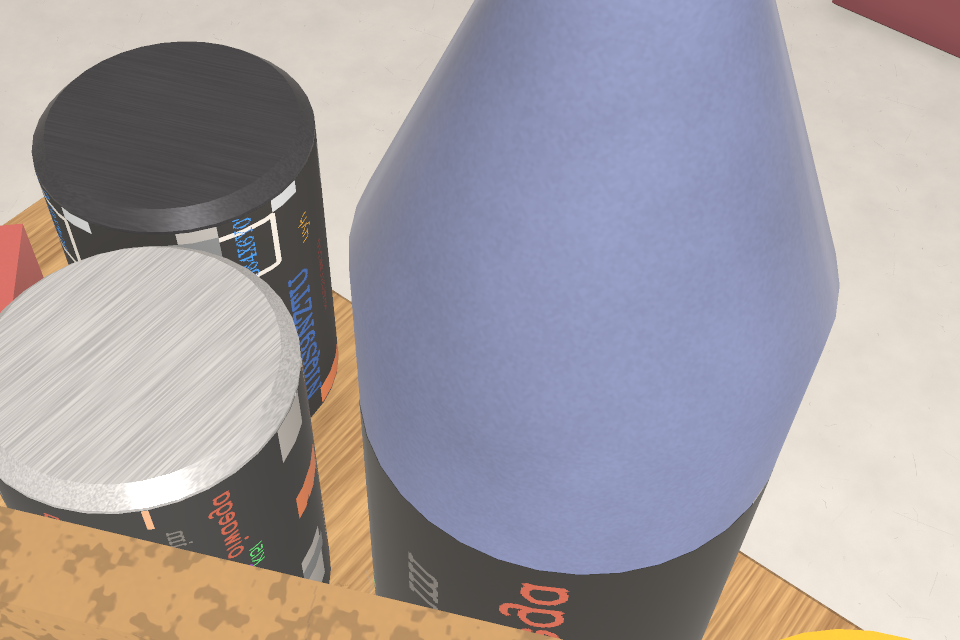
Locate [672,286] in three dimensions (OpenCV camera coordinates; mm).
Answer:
(24, -4, 149)

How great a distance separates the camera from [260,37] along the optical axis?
58.13 inches

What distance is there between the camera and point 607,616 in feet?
0.657

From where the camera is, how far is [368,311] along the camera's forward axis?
172 mm

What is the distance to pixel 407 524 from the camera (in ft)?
0.661

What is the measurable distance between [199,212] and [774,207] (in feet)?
0.581

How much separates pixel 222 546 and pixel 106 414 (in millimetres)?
40

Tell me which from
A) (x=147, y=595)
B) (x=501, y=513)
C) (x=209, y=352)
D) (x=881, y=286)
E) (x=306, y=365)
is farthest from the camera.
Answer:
(x=881, y=286)

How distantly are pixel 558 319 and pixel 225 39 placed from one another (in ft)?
4.608

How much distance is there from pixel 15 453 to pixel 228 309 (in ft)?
0.182

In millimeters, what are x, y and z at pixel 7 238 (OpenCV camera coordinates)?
(-156, -27, 389)

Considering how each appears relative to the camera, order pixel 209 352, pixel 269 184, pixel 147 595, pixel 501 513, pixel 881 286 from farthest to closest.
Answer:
pixel 881 286, pixel 269 184, pixel 209 352, pixel 501 513, pixel 147 595

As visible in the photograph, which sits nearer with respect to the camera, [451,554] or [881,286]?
[451,554]

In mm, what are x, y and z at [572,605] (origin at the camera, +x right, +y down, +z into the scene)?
(15, 47, 196)

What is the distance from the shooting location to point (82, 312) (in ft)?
0.883

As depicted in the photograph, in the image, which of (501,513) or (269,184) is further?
(269,184)

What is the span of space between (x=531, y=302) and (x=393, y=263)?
2.4 centimetres

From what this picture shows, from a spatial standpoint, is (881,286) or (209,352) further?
(881,286)

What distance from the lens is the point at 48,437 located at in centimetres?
24.8

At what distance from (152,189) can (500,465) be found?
0.530 feet

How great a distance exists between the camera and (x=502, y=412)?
0.525 feet

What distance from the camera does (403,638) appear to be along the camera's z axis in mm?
106

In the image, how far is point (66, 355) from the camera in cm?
26.1
